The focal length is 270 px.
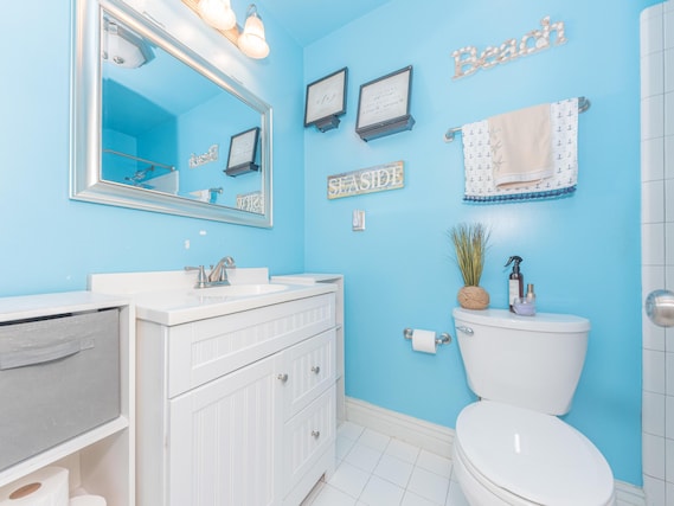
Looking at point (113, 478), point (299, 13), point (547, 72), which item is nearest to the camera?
point (113, 478)

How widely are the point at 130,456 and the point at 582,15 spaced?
6.92 ft

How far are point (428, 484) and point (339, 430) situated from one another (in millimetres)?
509

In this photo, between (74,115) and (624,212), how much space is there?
1.90m

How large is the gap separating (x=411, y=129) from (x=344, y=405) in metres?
1.60

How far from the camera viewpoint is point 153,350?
622mm

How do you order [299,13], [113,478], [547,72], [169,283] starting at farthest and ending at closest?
[299,13] > [547,72] > [169,283] > [113,478]

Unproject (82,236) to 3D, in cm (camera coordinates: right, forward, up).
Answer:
(-78, 79, 5)

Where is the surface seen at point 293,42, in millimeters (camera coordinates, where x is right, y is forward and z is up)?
(-289, 1743, 1348)

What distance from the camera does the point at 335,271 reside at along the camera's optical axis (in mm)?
1706

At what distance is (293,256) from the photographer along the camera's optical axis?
1708 mm

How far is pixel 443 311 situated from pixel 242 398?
1.01 meters

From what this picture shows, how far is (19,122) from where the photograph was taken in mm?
685

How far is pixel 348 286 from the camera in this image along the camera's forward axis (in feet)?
5.44

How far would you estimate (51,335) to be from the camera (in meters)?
0.53

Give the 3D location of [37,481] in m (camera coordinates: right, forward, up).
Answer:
(-0.67, 0.57, -0.51)

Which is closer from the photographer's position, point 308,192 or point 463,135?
point 463,135

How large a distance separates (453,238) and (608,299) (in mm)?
589

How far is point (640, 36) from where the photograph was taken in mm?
1064

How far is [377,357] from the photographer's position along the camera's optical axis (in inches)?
61.7

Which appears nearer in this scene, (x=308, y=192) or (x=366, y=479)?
(x=366, y=479)

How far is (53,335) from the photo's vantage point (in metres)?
0.53
